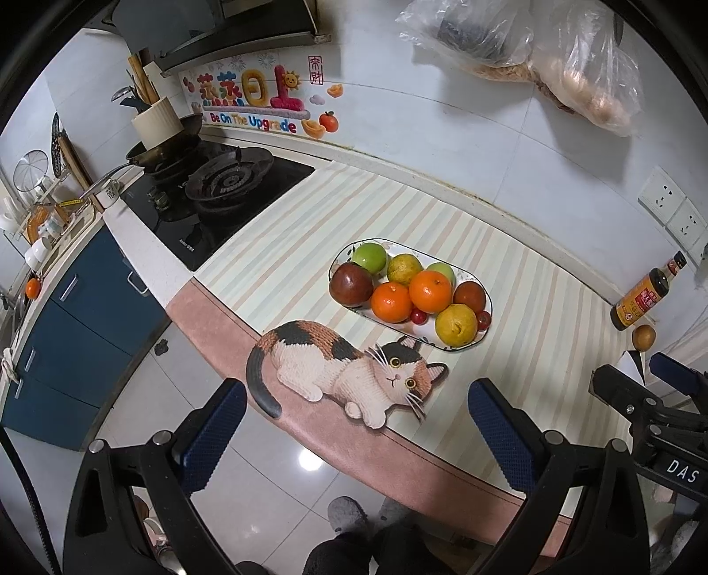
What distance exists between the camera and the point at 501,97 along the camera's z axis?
0.324 meters

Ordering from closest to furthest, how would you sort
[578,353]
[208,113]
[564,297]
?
[578,353], [564,297], [208,113]

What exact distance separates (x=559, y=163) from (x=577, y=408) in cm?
44.3

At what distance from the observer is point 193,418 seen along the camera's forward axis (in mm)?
76

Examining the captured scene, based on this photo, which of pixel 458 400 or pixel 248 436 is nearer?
pixel 458 400

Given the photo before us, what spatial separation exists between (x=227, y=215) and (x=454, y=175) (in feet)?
1.724

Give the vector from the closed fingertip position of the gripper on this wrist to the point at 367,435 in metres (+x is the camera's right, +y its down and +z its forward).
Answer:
(0.016, 0.151, 0.212)

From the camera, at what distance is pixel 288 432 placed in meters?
0.352

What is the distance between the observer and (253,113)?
0.683m

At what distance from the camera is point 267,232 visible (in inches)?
21.10

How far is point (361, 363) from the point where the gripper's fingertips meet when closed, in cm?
27.2

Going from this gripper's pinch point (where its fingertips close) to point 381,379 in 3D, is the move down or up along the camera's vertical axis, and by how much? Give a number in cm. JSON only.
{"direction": "down", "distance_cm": 8.0}

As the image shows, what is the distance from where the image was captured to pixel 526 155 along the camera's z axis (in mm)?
381

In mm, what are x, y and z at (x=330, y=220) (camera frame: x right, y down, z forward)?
(-53, -169, 551)

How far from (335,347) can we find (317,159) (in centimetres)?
53.8

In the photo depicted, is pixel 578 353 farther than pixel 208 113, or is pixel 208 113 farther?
pixel 208 113

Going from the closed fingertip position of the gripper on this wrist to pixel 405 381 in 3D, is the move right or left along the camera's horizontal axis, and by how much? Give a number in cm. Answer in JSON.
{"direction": "right", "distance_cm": 7.3}

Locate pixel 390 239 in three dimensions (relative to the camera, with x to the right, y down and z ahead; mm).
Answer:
(68, -121, 521)

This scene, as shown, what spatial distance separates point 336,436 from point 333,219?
414mm

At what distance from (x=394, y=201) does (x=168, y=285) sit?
53.0 centimetres

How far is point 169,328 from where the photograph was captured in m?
1.273

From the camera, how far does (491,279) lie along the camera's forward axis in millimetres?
472

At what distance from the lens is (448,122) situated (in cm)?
43.1

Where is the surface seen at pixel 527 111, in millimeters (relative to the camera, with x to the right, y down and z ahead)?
(297, -328, 313)

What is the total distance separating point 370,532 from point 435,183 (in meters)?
1.227

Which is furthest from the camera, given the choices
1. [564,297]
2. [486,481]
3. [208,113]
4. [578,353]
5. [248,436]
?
[248,436]
